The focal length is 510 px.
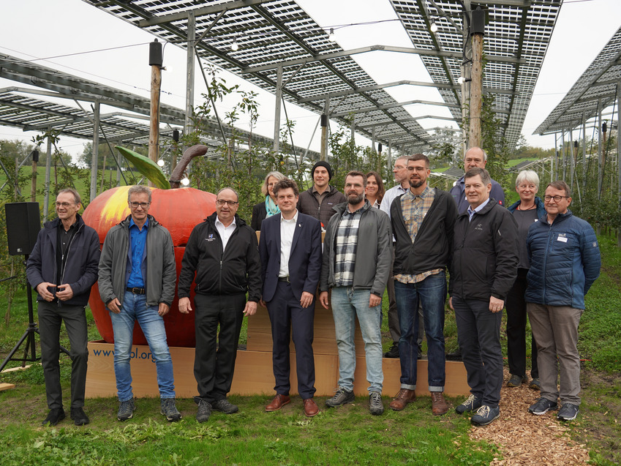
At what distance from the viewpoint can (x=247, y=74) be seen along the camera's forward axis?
14.2m

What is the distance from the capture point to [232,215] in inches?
191

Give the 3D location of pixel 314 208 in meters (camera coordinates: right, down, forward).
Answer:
(0.05, -0.26, 5.48)

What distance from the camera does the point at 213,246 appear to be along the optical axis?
15.4 feet

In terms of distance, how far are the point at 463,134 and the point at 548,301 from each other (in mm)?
5775

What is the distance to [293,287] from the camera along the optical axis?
4.74m

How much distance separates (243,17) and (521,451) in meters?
9.78

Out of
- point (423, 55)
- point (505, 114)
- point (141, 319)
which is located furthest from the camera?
point (505, 114)

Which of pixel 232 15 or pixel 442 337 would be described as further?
pixel 232 15

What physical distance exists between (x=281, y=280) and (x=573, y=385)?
2.75m

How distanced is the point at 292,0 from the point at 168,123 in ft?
28.6

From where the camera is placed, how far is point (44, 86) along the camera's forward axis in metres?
11.6

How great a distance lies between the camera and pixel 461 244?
447cm

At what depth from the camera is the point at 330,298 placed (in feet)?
16.4

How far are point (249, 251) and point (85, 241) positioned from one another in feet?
4.97

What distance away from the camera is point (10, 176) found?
11.1 metres

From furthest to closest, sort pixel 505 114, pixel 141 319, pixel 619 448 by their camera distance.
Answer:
pixel 505 114 → pixel 141 319 → pixel 619 448

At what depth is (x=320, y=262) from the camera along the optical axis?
191 inches

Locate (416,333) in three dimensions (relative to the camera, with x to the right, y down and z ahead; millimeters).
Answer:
(985, 932, 4759)

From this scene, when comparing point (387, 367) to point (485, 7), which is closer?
point (387, 367)

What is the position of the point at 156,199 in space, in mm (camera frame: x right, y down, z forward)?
(-1593, -347, 5280)

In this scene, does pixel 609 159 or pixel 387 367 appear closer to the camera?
pixel 387 367

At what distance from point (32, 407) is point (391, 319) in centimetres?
383
